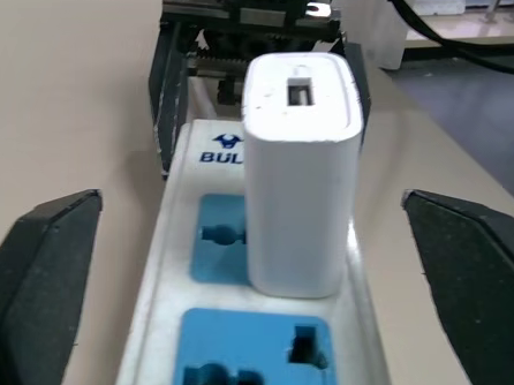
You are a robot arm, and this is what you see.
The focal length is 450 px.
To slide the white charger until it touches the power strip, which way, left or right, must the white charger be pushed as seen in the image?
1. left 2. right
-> 1.
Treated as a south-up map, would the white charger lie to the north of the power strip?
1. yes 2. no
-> 2.
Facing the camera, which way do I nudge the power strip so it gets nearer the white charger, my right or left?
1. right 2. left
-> 2.
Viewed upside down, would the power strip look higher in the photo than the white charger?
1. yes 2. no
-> 1.
